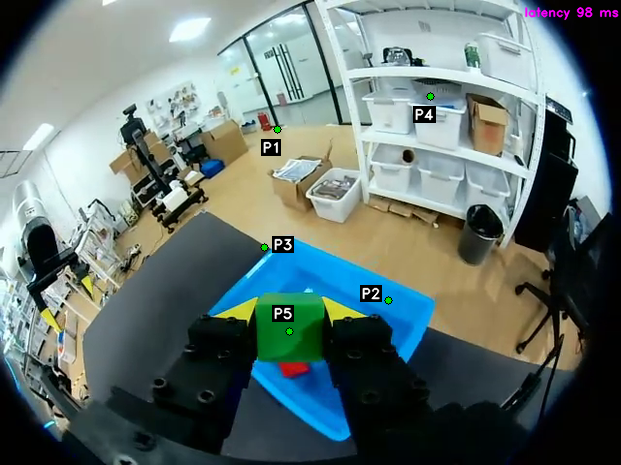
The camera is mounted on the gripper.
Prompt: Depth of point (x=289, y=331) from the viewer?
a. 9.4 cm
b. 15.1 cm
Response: a.

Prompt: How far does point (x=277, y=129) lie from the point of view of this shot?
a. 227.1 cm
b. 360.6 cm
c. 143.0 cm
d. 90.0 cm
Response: b.

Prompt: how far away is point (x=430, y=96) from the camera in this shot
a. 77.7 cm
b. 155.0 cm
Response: a.

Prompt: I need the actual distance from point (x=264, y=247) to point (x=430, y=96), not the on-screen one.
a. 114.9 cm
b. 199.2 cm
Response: a.

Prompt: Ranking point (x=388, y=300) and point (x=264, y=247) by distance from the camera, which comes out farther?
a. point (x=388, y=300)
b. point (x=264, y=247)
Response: b.

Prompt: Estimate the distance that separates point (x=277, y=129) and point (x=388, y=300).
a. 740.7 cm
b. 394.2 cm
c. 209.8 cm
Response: b.

